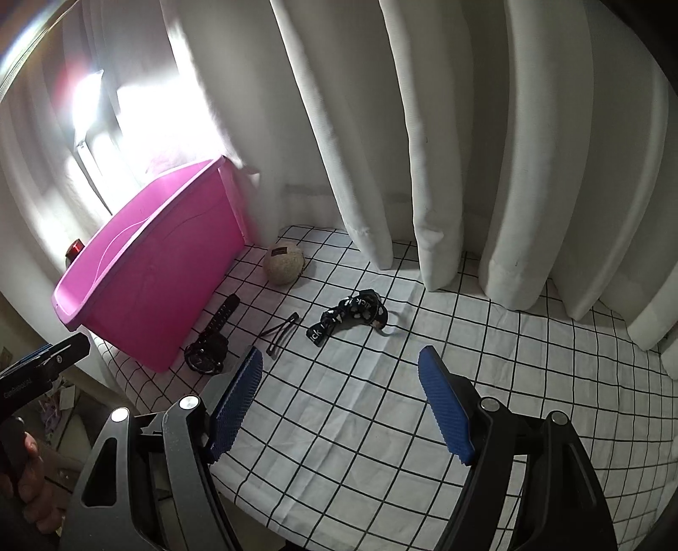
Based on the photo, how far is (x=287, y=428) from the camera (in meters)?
0.258

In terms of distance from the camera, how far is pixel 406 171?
0.328 meters

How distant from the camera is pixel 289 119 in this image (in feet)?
1.084

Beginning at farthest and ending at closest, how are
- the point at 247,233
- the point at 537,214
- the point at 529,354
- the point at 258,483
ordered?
the point at 247,233
the point at 529,354
the point at 258,483
the point at 537,214

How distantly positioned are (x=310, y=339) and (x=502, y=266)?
254 mm

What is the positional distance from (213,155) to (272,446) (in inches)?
17.67

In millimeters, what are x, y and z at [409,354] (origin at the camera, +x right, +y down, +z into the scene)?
(80, 77, 292)

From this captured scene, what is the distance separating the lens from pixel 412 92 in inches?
6.58

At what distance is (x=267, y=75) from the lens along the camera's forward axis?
0.270 meters

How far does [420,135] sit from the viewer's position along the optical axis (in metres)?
0.195

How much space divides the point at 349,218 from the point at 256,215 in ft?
0.620

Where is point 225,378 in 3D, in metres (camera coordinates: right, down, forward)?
(-0.043, 0.033, 0.087)

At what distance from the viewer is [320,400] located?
0.274 m

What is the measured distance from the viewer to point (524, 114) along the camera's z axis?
13.6cm

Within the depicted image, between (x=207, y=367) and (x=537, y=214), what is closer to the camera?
(x=537, y=214)

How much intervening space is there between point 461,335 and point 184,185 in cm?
41.9

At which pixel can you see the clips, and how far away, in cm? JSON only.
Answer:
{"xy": [280, 333], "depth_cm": 34.5}

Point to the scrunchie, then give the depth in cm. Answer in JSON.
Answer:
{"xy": [352, 314], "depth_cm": 32.9}

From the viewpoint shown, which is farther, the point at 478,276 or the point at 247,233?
the point at 247,233
